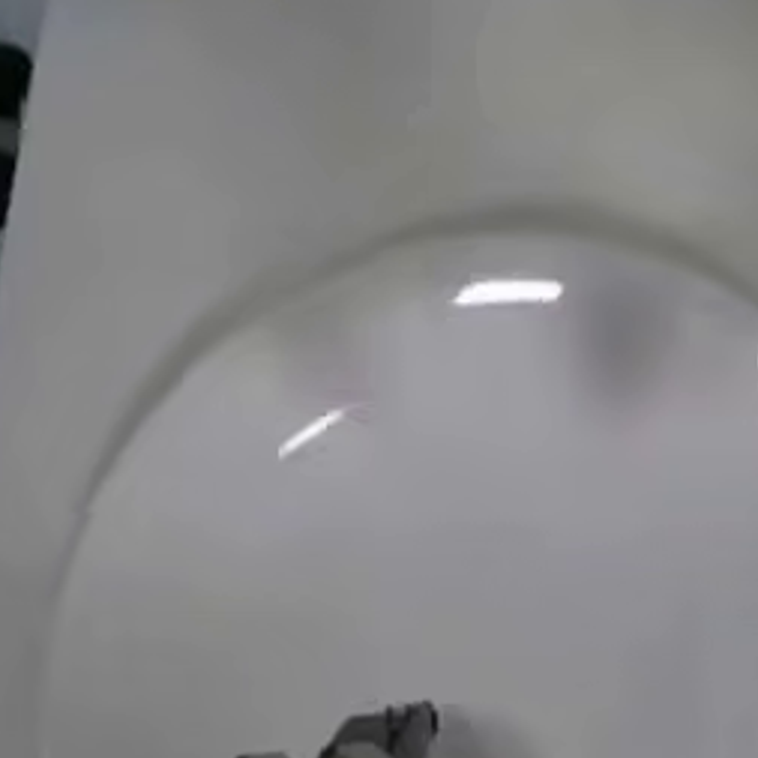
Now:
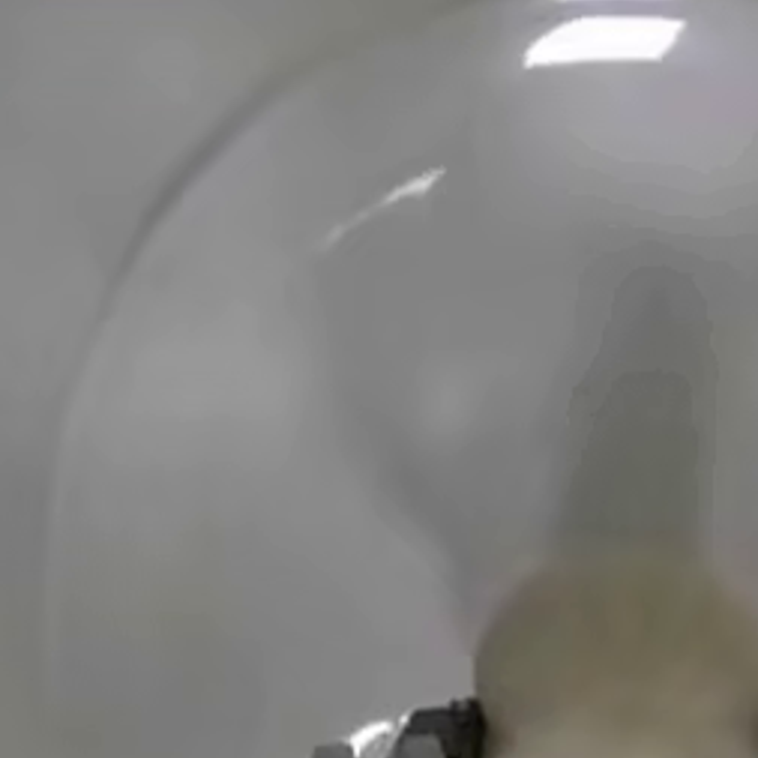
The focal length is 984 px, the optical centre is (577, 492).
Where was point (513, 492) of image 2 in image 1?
[433, 625]
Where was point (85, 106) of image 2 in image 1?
[98, 302]
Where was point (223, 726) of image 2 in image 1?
out of view
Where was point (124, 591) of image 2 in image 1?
[110, 701]
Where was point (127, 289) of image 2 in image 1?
[131, 458]
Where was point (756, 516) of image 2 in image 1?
[627, 648]
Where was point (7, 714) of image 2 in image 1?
out of view
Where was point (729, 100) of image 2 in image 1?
[612, 326]
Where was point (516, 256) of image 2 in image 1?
[443, 437]
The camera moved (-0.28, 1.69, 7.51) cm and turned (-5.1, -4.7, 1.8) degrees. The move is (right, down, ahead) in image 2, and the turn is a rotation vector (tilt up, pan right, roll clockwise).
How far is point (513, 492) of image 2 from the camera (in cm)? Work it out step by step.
Match in image 1: (433, 625)
Lens distortion: small
Corrected for the turn = (433, 625) rotated by (5.1, 4.7, -1.8) degrees = (518, 539)
Shift in y = 539 − 492 = 47 px
Pixels from centre = 539 − 492 = 47 px
Depth = (focal length × move down − pixels from centre × move ahead) ÷ shift = (984 × 1.69 − 47 × 7.51) ÷ 47 = (1662.96 − 352.97) ÷ 47 = 1309.99 ÷ 47 = 27.9 cm
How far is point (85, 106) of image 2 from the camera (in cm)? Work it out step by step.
Match in image 1: (98, 302)
Lens distortion: small
Corrected for the turn = (98, 302) rotated by (5.1, 4.7, -1.8) degrees = (179, 232)
Shift in y = 232 − 106 = 126 px
Pixels from centre = 232 − 492 = -260 px
Depth = (focal length × move down − pixels from centre × move ahead) ÷ shift = (984 × 1.69 − (-260) × 7.51) ÷ 126 = (1662.96 − (-1952.6)) ÷ 126 = 3615.56 ÷ 126 = 28.7 cm
